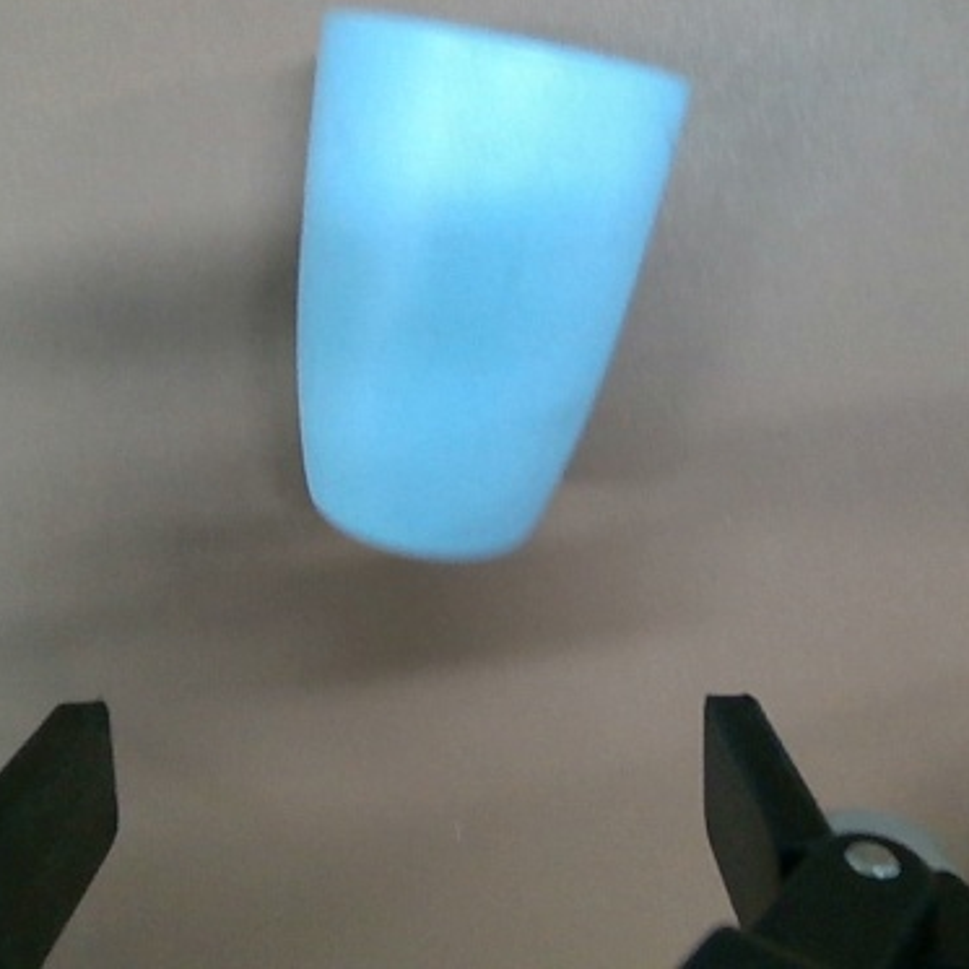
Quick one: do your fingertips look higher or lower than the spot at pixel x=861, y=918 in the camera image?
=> Higher
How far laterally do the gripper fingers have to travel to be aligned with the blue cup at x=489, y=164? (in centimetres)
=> 1.4 cm right
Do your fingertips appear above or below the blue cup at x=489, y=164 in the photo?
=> Below
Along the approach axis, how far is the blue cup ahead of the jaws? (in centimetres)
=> About 3.1 cm
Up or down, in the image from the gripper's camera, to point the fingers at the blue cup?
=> Up
